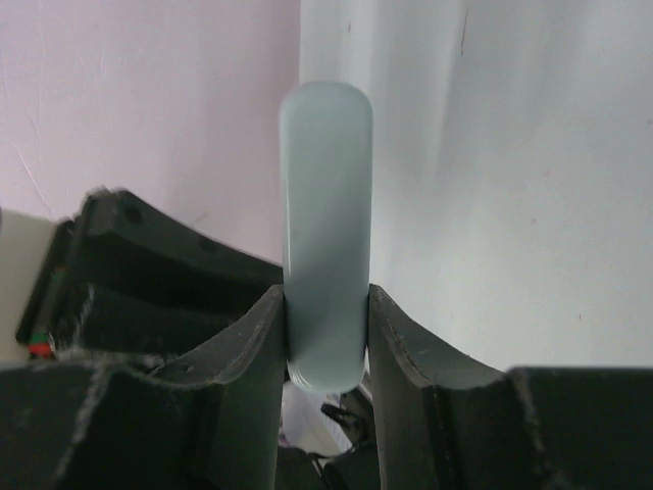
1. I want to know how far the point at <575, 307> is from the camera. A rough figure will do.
0.21 m
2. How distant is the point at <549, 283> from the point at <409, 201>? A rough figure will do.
0.13 m
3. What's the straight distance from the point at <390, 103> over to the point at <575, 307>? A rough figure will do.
0.20 m
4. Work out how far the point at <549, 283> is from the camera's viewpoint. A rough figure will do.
0.22 m
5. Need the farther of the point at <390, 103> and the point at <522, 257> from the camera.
the point at <390, 103>
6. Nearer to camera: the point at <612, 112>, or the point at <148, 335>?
the point at <148, 335>
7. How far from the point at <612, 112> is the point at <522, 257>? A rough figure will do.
0.09 m
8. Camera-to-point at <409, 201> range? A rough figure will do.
0.32 m
